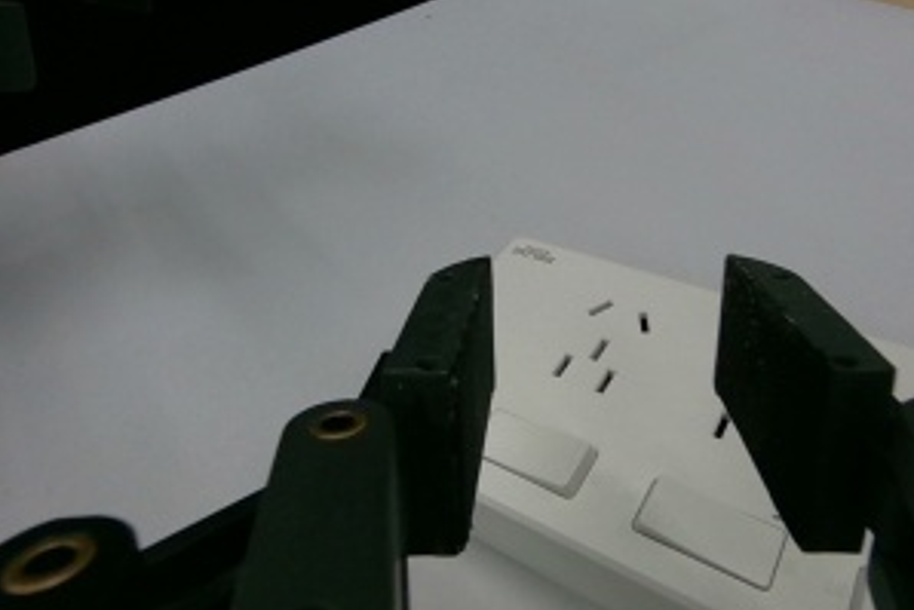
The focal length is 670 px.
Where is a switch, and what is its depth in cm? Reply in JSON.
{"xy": [685, 519], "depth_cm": 14.2}
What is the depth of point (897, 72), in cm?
32.4
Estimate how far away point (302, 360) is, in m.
0.223
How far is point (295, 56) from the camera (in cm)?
42.6
